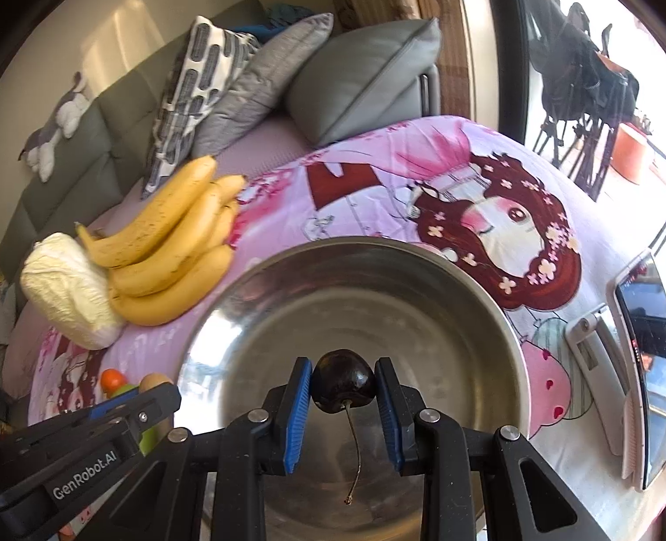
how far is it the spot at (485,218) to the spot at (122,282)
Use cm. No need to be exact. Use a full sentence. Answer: distance from the spot at (485,218) to the spot at (122,282) is roughly 37 cm
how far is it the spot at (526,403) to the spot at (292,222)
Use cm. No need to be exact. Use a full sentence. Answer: distance from the spot at (526,403) to the spot at (292,222) is roughly 27 cm
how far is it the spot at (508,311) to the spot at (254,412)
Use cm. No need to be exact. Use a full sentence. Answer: distance from the spot at (508,311) to the spot at (254,412) is roughly 17 cm
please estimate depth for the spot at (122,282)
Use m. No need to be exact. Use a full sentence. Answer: In camera coordinates, the spot at (122,282) has a depth of 0.23 m.
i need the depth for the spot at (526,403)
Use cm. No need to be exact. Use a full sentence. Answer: The distance from the camera to the spot at (526,403) is 10 cm.
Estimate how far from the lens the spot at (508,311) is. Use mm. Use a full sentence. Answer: The spot at (508,311) lies at roughly 161 mm from the camera.
